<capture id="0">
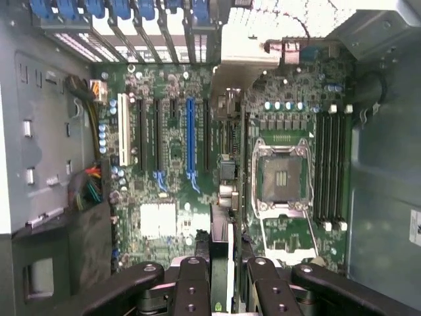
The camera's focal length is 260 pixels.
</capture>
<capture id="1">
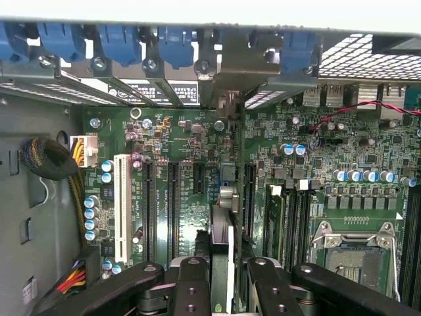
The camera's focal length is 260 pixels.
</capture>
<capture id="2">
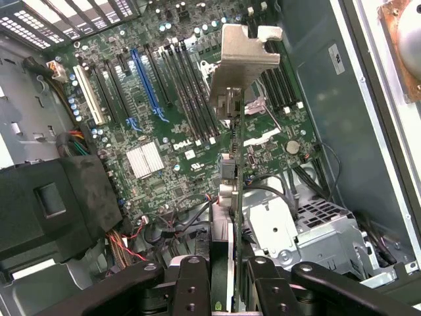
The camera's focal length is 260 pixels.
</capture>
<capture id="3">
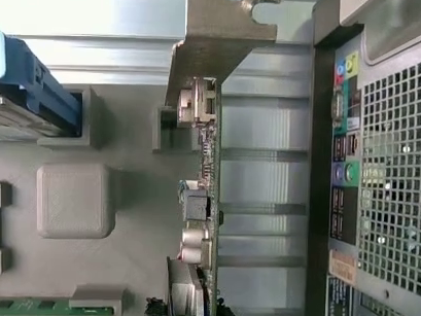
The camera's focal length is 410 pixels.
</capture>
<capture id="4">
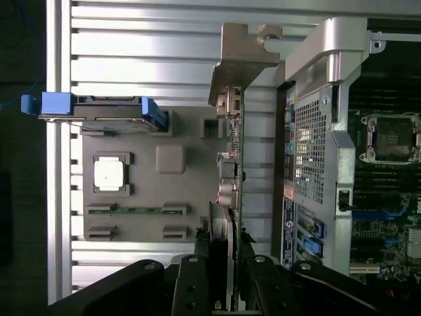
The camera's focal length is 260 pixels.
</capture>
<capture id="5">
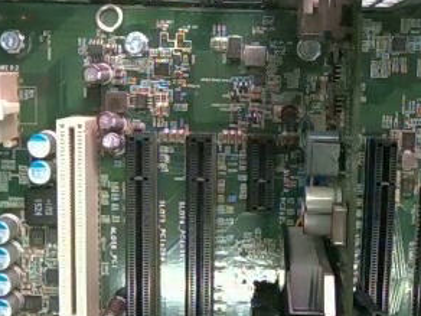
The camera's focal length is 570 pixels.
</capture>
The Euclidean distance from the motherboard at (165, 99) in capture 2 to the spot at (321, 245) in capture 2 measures 28 cm.
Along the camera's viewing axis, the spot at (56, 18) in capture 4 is 39 cm out.
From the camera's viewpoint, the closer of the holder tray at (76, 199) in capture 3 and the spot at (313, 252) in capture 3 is the holder tray at (76, 199) in capture 3.
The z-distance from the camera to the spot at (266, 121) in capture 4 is 40 cm.
